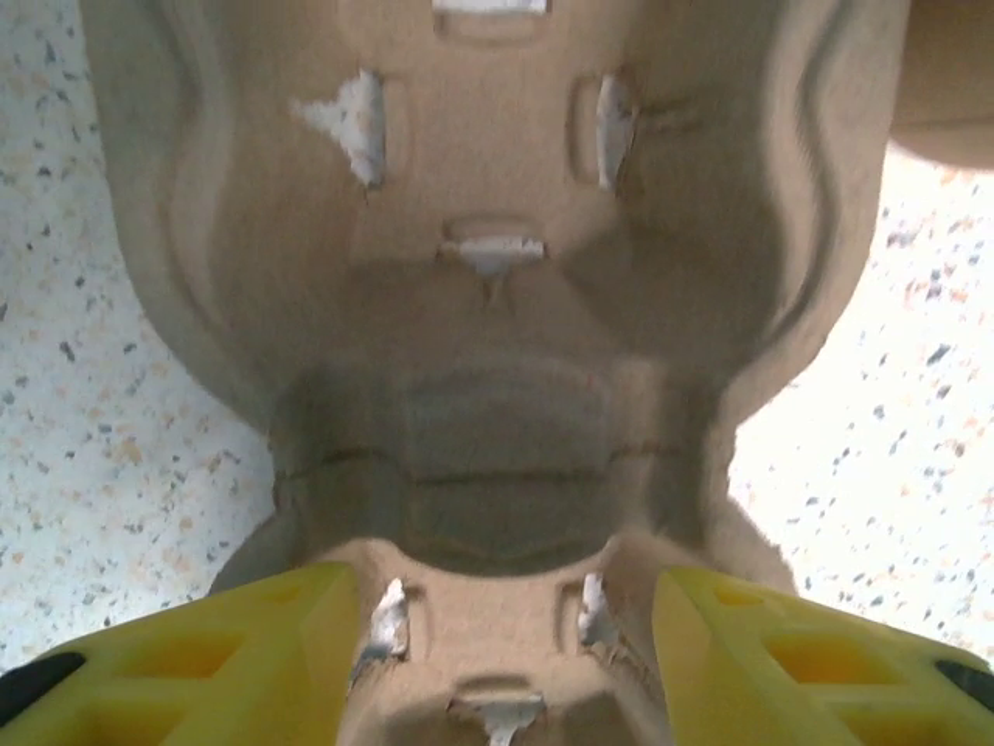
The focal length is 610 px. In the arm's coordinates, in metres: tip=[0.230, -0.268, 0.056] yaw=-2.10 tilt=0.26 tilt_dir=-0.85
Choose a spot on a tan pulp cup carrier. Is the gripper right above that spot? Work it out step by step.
Tan pulp cup carrier: pixel (502, 431)
Where the gripper would land: (505, 594)
Gap right in the image ≈ 0.000 m
Gap up in the image ≈ 0.026 m
Image right, in the arm's axes = (cos(yaw), sin(yaw)) = (cos(-2.10), sin(-2.10)) = (-0.505, -0.863)
Image up, in the arm's axes = (-sin(yaw), cos(yaw)) = (0.863, -0.505)
Move = gap right * image right + gap up * image up = 0.000 * (-0.505, -0.863) + 0.026 * (0.863, -0.505) = (0.022, -0.013) m
Goal = tip + move = (0.230, -0.268) + (0.022, -0.013) = (0.252, -0.281) m
Length of the move = sqrt(0.022^2 + (-0.013)^2) = 0.026 m
Lined up (within 0.02 m)? 0.026 >= 0.02, so no
